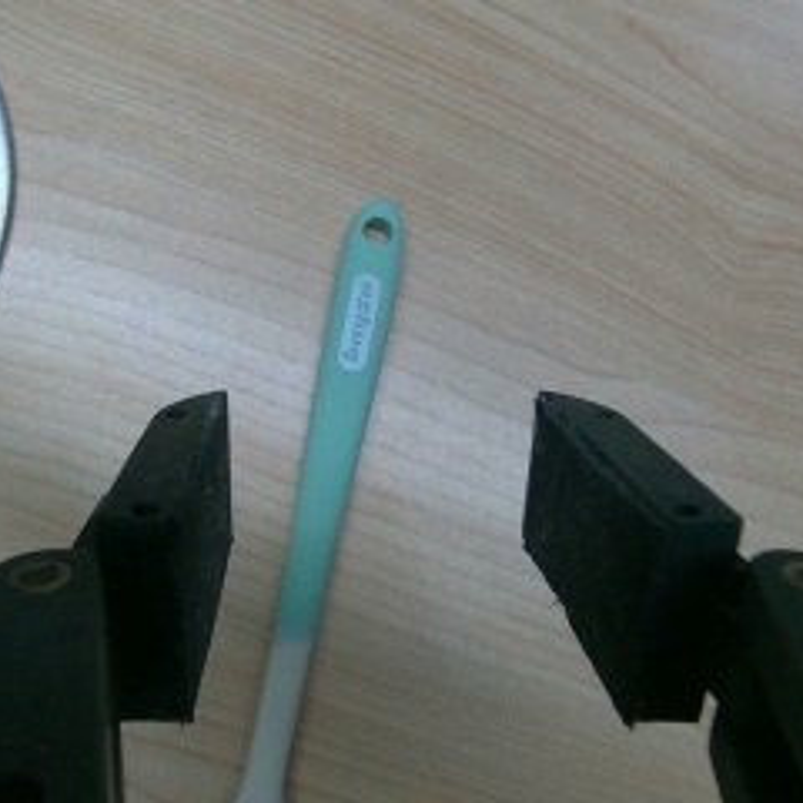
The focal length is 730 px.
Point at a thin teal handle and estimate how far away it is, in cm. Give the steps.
Pixel: (366, 276)
Endpoints: (296, 637), (384, 201)
Size in the image = √((384 - 296)² + (637 - 201)²) = 445 px
Real size ≈ 10.8 cm
Distance from the camera = focal length × real size / size in the image = 730 × 10.8 / 445 = 17.7 cm
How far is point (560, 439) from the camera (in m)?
0.094
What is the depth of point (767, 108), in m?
0.198
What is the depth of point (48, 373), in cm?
17.8
